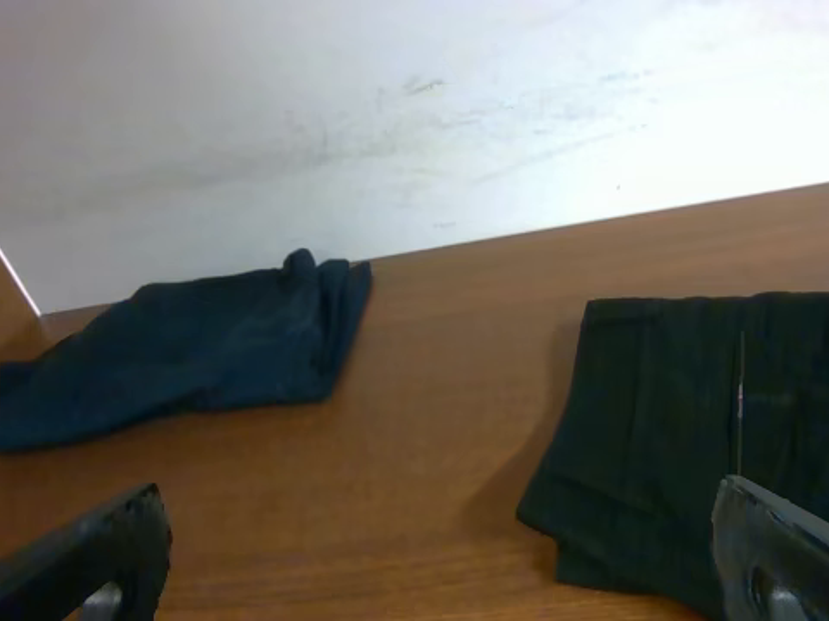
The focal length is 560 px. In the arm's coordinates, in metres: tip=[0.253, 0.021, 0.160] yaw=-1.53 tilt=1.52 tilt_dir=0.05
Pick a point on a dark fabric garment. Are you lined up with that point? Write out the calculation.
Dark fabric garment: at (232, 342)
Where the gripper would land if lowered straight down: below the image
Error right in the image ≈ -0.206 m
Error up in the image ≈ 0.330 m
Image right, in the arm's axes = (cos(yaw), sin(yaw)) = (cos(-1.53), sin(-1.53)) = (0.041, -0.999)
Image up, in the arm's axes = (-sin(yaw), cos(yaw)) = (0.999, 0.041)
Move = error right × image right + error up × image up = -0.206 × (0.041, -0.999) + 0.330 × (0.999, 0.041) = (0.321, 0.219) m
New position = tip + move = (0.253, 0.021) + (0.321, 0.219) = (0.574, 0.240) m
Length of the move = √(0.321² + 0.219²) = 0.389 m
Lined up (within 0.02 m)? 0.389 ≥ 0.02, so no
